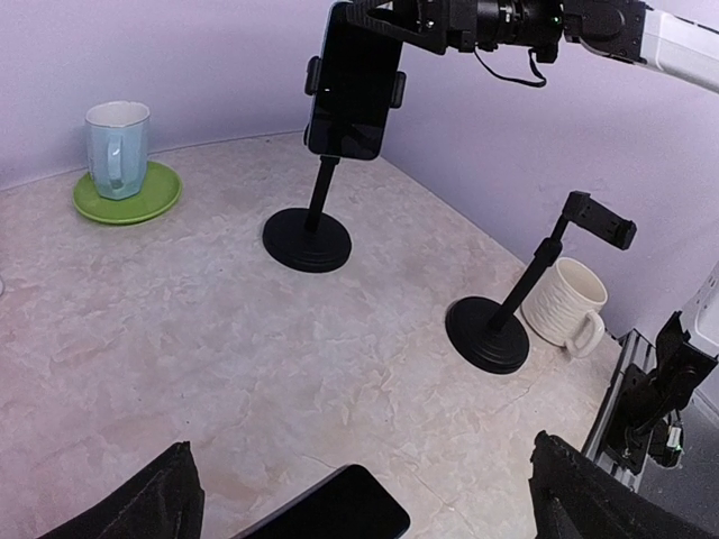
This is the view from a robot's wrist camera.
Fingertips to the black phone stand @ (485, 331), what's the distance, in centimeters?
37.9
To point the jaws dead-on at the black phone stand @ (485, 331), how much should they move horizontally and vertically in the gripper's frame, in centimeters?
right 14.6 / down 17.3
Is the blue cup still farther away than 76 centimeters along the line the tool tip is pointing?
no
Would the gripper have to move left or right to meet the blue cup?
left
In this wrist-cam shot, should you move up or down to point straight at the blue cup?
up
